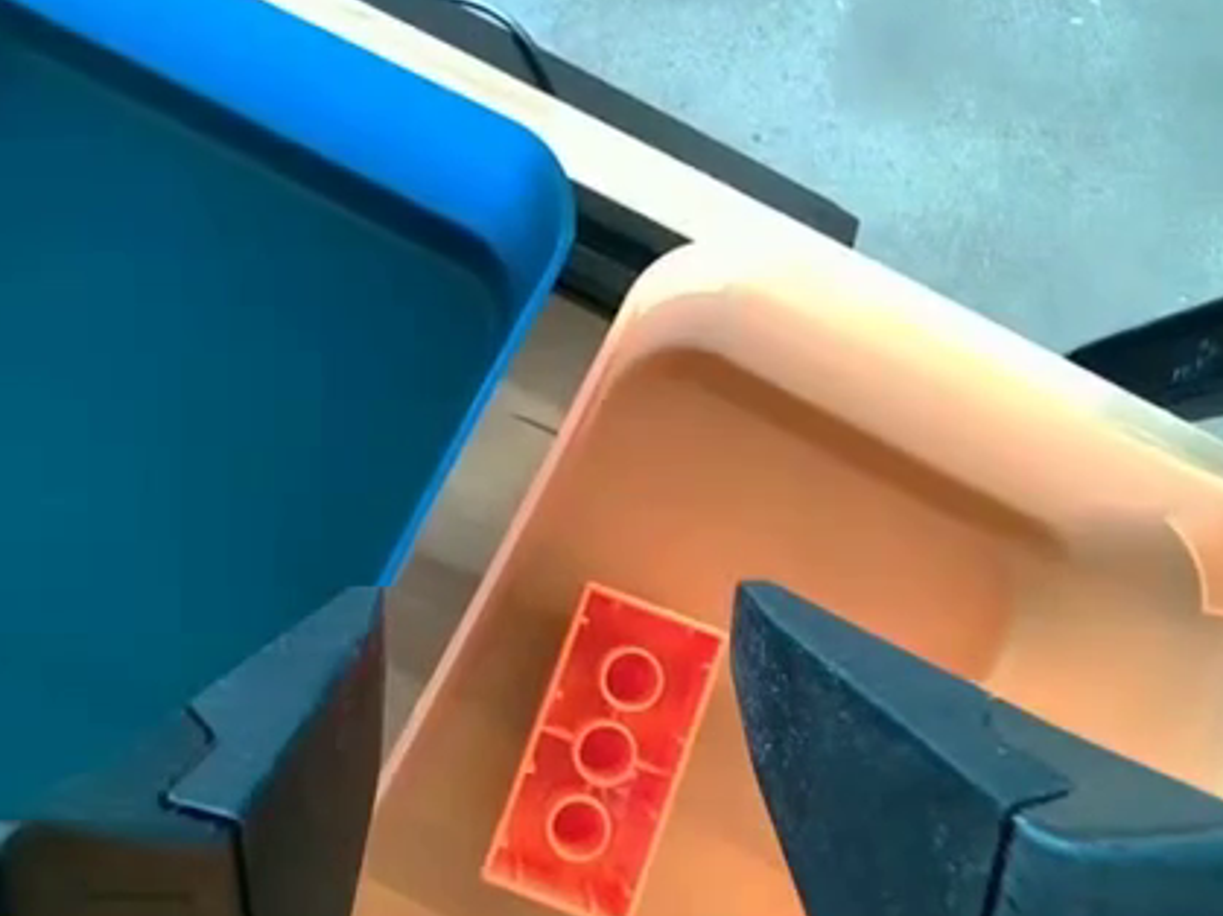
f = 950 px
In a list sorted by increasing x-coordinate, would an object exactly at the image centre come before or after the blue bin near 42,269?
after
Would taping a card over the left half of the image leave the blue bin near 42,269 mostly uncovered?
no
